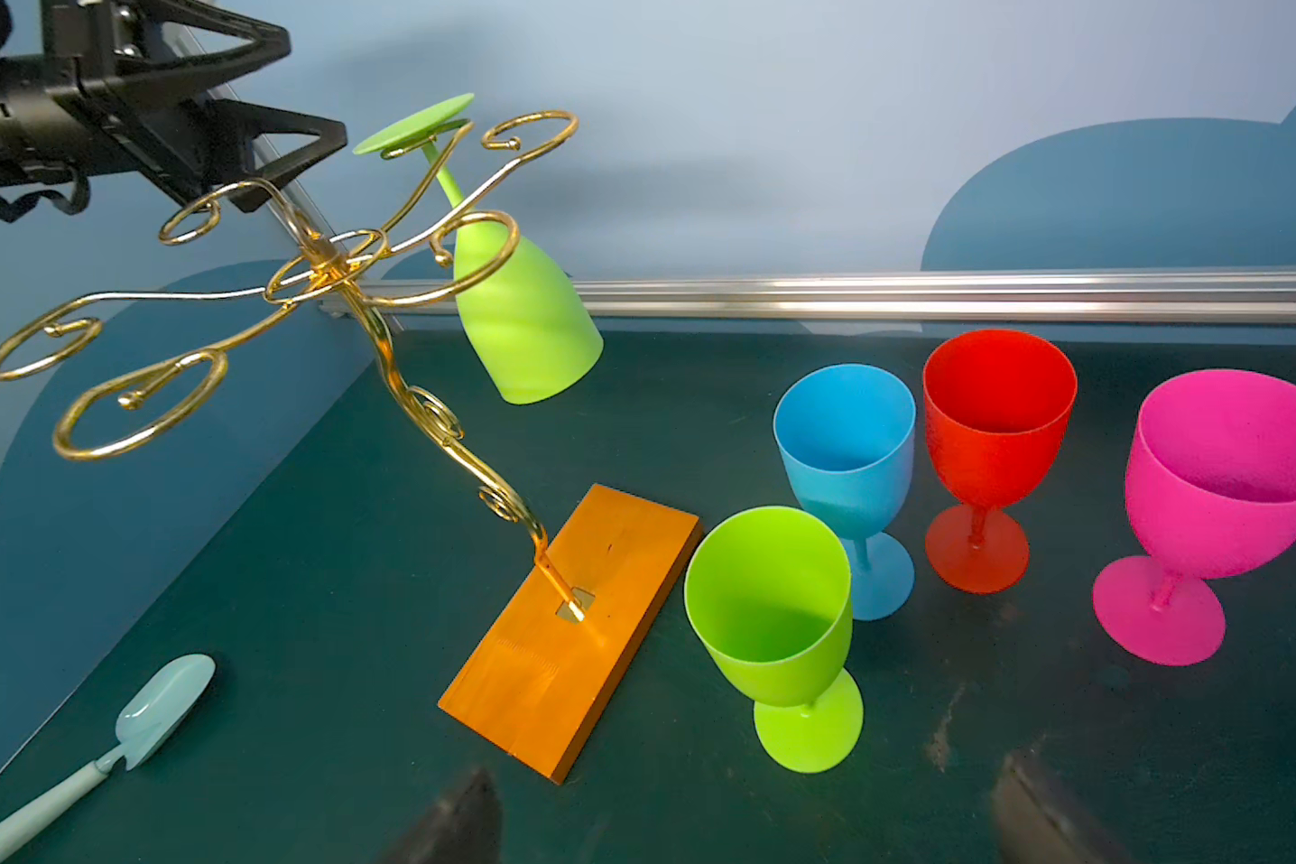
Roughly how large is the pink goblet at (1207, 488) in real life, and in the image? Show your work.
Physical size: about 18.0 cm
Edges: (1103, 627), (1288, 383)
Size in the image = sqrt((1288 - 1103)^2 + (627 - 383)^2) = 306 px
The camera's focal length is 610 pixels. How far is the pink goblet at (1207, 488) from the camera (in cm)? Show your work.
Distance from the camera = focal length * physical size / size in the image = 610 * 18.0 / 306 = 35.9 cm
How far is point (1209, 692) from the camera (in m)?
0.371
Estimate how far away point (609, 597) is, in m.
0.491
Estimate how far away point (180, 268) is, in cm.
69.0
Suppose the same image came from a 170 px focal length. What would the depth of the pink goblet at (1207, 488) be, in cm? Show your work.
Distance from the camera = focal length * physical size / size in the image = 170 * 18.0 / 306 = 10.0 cm
